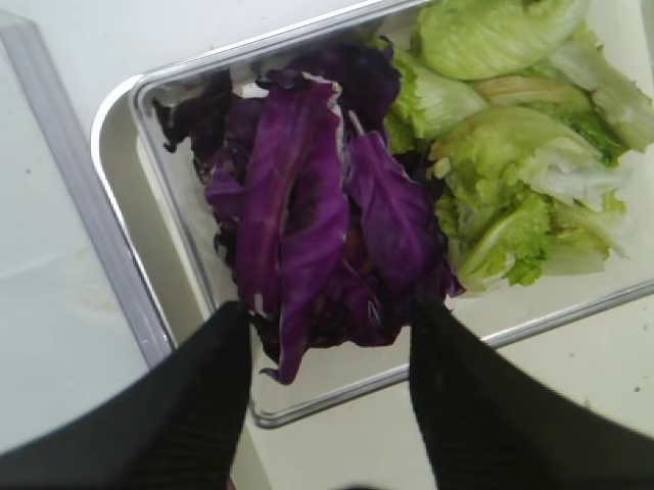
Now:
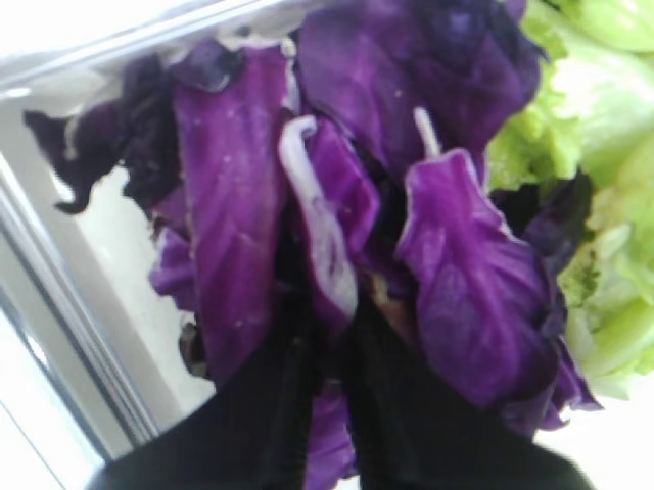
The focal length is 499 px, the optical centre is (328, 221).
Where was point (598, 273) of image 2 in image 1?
[456, 206]
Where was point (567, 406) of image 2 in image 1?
[447, 294]
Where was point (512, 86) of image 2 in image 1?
[387, 90]
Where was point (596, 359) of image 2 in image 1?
[463, 264]
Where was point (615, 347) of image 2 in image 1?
[472, 253]
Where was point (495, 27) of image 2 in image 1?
[378, 63]
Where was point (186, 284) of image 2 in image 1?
[228, 196]
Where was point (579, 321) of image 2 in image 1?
[455, 244]
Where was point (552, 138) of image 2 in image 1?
[412, 118]
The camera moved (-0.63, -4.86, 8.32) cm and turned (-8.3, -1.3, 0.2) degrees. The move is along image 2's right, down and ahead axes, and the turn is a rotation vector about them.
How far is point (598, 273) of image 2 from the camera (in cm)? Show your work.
In image 1: (456, 206)
Lens distortion: small
Without the rotation = (456, 206) rotated by (8.3, 1.3, -0.2) degrees = (470, 132)
Disparity in y = 132 - 273 = -141 px
Pixels from centre = 132 - 221 = -89 px
Depth = (focal length · move down - pixels from centre · move ahead) / disparity = (499 · (-4.86) - (-89) · 8.32) / (-141) = (-2425.14 - (-740.48)) / (-141) = -1684.66 / (-141) = 11.9 cm
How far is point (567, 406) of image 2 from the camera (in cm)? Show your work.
In image 1: (447, 294)
Lens distortion: small
Without the rotation = (447, 294) rotated by (8.3, 1.3, -0.2) degrees = (458, 221)
Disparity in y = 221 - 406 = -185 px
Pixels from centre = 221 - 221 = 0 px
Depth = (focal length · move down - pixels from centre · move ahead) / disparity = (499 · (-4.86) - 0 · 8.32) / (-185) = (-2425.14 - 0) / (-185) = -2425.14 / (-185) = 13.1 cm
